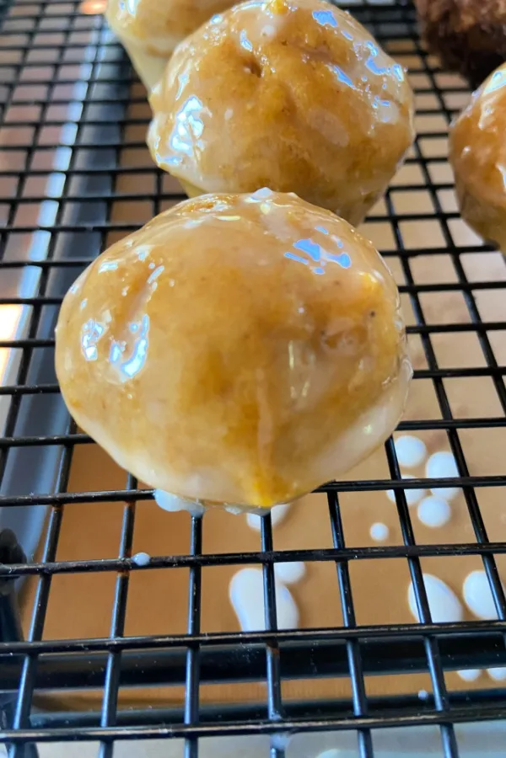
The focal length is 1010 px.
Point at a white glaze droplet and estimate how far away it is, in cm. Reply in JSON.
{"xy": [255, 601], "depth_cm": 16.6}
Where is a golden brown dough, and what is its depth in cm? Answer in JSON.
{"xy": [235, 349], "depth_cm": 12.5}
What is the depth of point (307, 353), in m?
0.13
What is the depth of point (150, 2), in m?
0.19
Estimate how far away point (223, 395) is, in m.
0.12
